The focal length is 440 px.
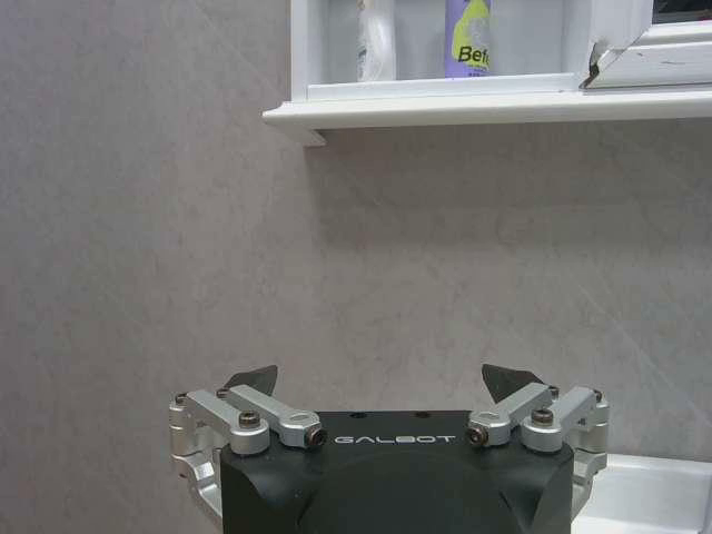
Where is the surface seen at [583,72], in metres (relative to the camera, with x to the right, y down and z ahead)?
(0.199, -0.177, 0.381)

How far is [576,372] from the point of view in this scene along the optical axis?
510 mm

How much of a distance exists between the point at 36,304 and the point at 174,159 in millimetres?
311

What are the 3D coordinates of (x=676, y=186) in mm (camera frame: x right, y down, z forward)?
(347, -95, 471)

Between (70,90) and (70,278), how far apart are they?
262 millimetres

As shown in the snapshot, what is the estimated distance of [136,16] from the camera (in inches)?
22.31

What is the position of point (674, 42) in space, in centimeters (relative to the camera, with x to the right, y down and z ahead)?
(26.4, -19.3, 36.1)

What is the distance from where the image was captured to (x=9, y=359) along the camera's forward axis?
0.66 m

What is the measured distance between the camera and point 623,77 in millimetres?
370

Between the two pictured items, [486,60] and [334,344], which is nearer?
[486,60]

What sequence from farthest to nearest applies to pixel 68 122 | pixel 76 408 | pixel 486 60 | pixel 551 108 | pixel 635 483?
pixel 76 408
pixel 68 122
pixel 635 483
pixel 486 60
pixel 551 108

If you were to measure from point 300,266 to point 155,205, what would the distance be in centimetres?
22.1

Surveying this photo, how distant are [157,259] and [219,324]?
125 mm

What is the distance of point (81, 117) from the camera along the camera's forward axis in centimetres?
59.6

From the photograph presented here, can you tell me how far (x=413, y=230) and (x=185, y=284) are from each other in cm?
31.6

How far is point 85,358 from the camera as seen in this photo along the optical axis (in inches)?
25.07

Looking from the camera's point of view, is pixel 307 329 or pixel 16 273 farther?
pixel 16 273

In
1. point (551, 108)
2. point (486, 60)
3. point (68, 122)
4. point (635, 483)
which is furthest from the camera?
point (68, 122)

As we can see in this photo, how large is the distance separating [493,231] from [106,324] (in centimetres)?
54.5

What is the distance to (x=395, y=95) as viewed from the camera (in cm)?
41.6

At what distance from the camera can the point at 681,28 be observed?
36.2cm

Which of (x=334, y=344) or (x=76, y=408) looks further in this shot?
(x=76, y=408)

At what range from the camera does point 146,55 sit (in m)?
0.57
